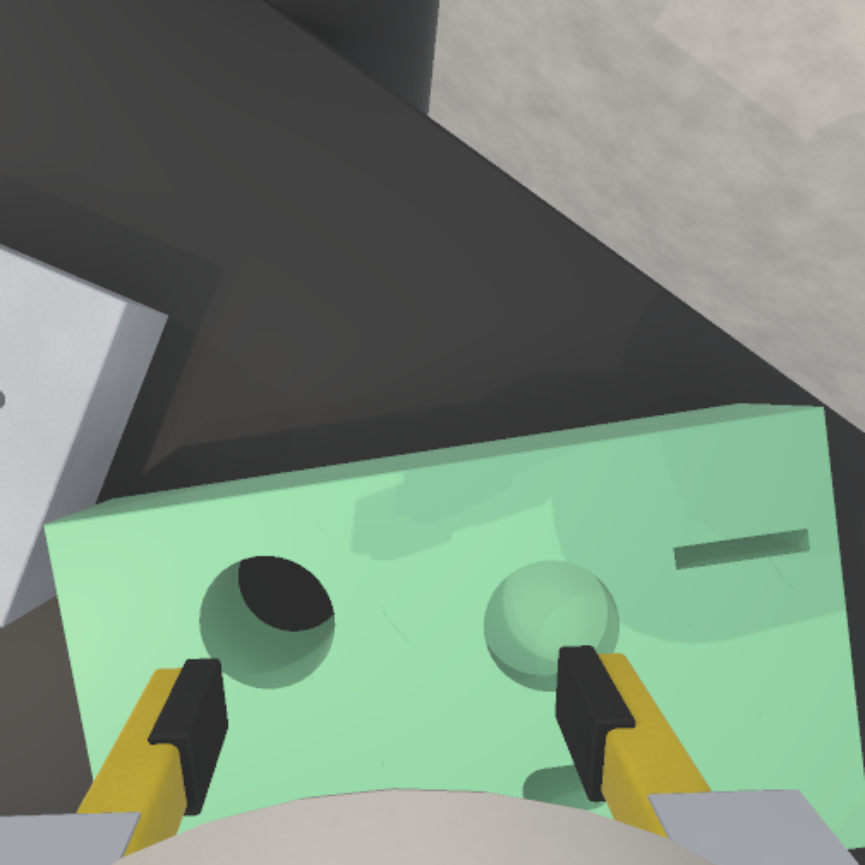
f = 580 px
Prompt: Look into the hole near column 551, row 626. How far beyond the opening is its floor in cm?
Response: 0.9 centimetres

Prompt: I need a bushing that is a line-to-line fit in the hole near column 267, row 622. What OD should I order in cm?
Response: 3.8 centimetres

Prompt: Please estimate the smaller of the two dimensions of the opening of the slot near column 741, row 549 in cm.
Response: 0.6 centimetres

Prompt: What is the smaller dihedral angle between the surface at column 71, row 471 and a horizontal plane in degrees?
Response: 89 deg

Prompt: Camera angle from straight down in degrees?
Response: 5 deg

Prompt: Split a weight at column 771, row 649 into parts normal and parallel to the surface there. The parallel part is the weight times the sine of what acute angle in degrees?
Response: 0 deg

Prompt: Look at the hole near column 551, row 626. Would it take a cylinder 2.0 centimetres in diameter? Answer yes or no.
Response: yes

